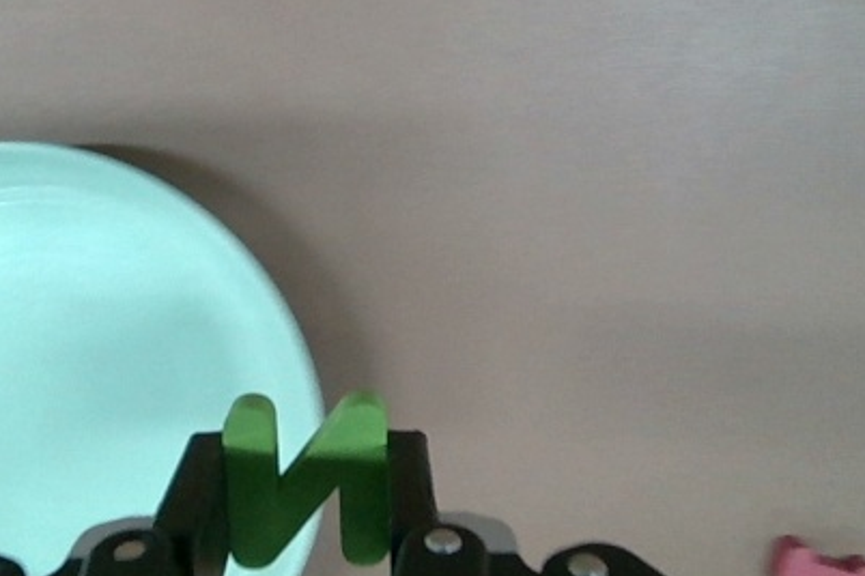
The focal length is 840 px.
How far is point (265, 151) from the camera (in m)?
0.28
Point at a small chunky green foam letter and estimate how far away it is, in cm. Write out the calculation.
Pixel: (341, 458)
Edges: (225, 481), (387, 477)
Size in pixels = sqrt((387 - 225)**2 + (481 - 477)**2) = 162 px
True size ~ 2.9 cm
Depth = focal length * true size / size in pixels = 840 * 2.9 / 162 = 15.0 cm
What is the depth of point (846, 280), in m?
0.28
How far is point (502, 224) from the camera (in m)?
0.28
